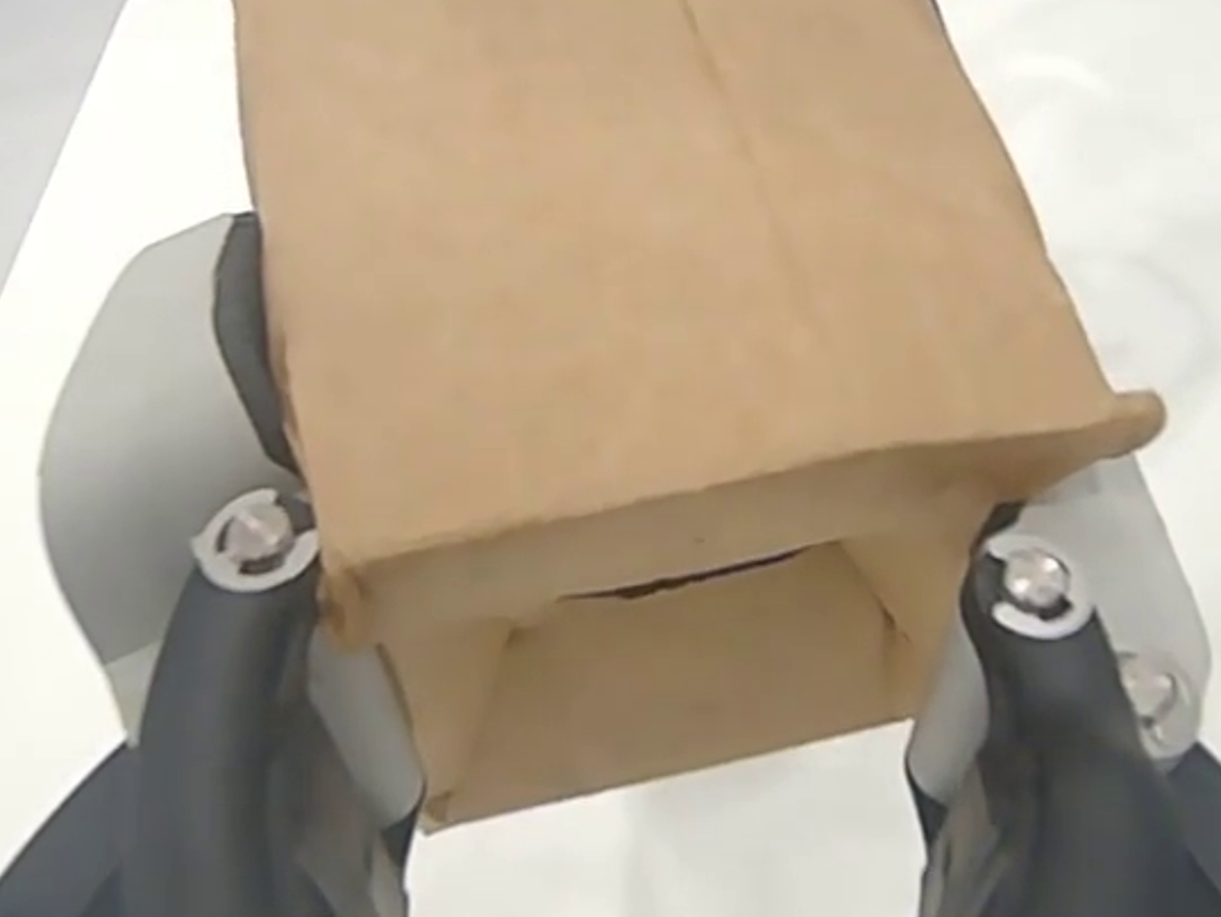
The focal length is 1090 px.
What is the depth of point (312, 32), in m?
0.113
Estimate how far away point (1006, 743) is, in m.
0.085
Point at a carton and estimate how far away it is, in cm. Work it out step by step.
Position in the image: (659, 234)
Opposite edges: (278, 389), (1035, 218)
Span in the image = sqrt((1035 - 278)**2 + (389 - 218)**2) = 776 px
Real span ~ 7.1 cm
Distance from the camera = focal length * real span / span in the image = 1090 * 7.1 / 776 = 10.0 cm
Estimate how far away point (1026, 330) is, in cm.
9.8
